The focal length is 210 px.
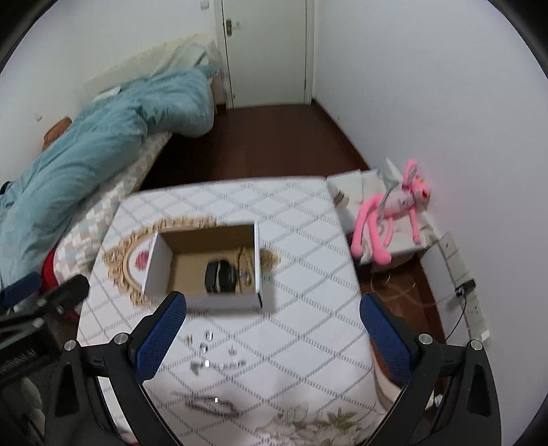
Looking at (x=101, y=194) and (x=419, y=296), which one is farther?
(x=419, y=296)

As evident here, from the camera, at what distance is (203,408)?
22.2 centimetres

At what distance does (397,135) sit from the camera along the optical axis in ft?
2.55

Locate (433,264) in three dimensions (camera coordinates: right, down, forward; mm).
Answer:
(644, 127, 663)

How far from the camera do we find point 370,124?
100.8 centimetres

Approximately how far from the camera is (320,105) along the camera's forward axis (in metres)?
1.84

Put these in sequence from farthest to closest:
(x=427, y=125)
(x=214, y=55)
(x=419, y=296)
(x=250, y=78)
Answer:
(x=250, y=78) > (x=214, y=55) > (x=419, y=296) > (x=427, y=125)

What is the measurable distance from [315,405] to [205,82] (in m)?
1.82

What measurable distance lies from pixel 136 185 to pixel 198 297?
556 mm

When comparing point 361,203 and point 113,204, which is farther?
point 361,203

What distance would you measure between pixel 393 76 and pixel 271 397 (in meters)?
1.19

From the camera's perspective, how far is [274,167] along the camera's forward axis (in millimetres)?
1298

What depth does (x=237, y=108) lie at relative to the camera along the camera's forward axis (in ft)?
6.56

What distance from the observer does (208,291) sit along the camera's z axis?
11.57 inches

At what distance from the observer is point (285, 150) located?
1.42m

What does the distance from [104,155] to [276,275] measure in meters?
0.61

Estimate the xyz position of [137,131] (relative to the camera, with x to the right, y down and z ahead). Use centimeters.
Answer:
(-48.1, -36.3, 57.7)
